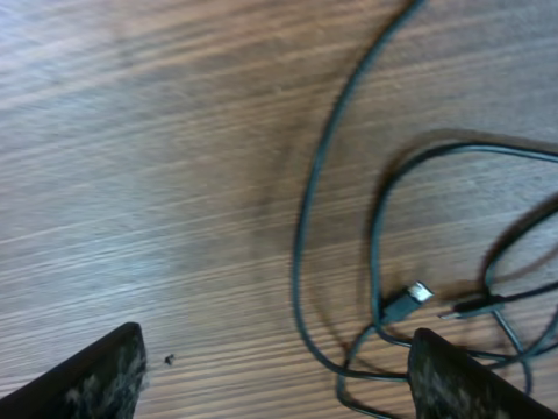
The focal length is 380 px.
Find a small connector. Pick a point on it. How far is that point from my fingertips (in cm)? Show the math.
Where the fingertips would meet: at (278, 344), depth ≈ 9.5 cm
Small connector: at (406, 303), depth ≈ 16.2 cm
Ahead = object depth - fingertip depth = 16.2 - 9.5 = 6.7 cm
Right of the fingertips ≈ 5.4 cm
Down from the fingertips ≈ 0.6 cm
Distance = √(ahead² + right² + down²) = √(6.7² + 5.4² + 0.6²) = 8.6 cm
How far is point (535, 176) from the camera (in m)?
0.144
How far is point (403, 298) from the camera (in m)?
0.162
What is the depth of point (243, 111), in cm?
12.6
